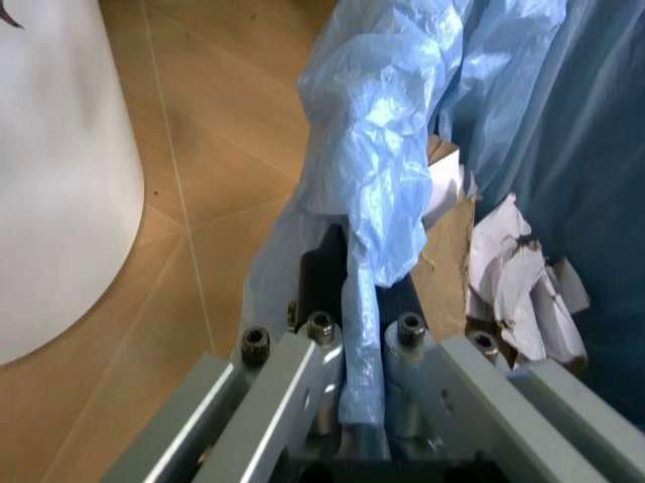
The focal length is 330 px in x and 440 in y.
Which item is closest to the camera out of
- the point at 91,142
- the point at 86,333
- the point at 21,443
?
the point at 91,142

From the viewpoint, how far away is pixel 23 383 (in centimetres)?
36.1

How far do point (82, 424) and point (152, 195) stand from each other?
0.238 metres

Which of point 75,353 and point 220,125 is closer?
point 75,353

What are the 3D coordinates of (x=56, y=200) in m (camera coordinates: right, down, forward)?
(-0.224, -0.027, 0.276)

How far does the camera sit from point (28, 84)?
0.709ft

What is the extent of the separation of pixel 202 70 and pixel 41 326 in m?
0.393

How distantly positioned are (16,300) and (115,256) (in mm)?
111

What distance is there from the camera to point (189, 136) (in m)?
0.532

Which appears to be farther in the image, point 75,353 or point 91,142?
point 75,353

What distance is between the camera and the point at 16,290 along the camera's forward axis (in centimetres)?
29.2

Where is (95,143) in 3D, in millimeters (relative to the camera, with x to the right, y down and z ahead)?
(-208, -69, 301)

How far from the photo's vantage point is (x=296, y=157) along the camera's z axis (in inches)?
22.12

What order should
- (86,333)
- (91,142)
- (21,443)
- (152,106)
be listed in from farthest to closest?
(152,106) → (86,333) → (21,443) → (91,142)

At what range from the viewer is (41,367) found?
37.1 centimetres

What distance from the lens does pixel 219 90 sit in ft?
1.900

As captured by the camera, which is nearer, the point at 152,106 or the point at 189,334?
the point at 189,334

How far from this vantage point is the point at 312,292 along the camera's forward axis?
0.110m

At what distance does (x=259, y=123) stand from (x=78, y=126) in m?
0.327

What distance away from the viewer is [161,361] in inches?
15.92

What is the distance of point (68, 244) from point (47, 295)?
51 millimetres

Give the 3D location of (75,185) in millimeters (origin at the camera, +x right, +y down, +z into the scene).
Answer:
(-218, -38, 289)
